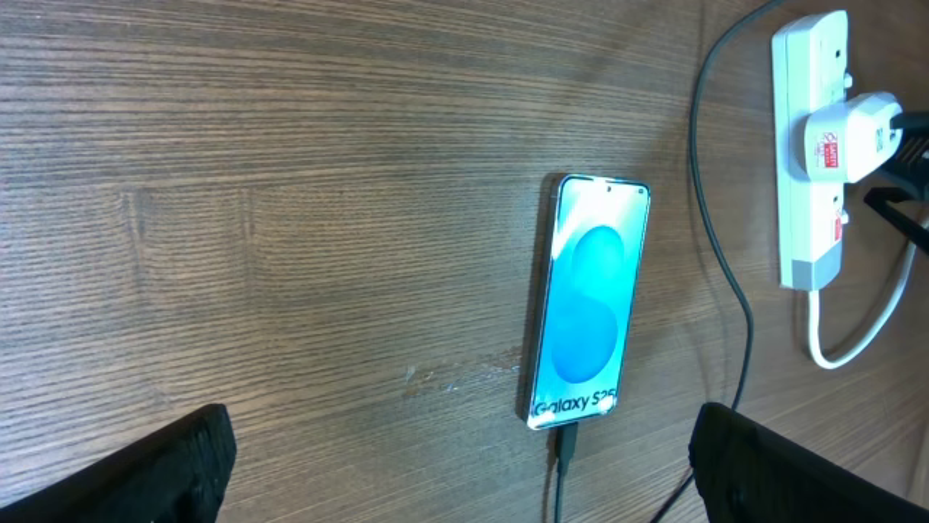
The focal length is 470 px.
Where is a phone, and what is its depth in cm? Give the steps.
Pixel: (595, 234)
Endpoints: (570, 422), (603, 177)
Size in the image = sqrt((603 - 570)^2 + (422 - 177)^2) = 247 px
Actual size: about 14.5 cm
Depth = focal length * actual size / size in the image = 470 * 14.5 / 247 = 27.6 cm
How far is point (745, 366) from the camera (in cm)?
38.4
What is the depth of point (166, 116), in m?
0.16
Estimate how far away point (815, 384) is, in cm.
47.0
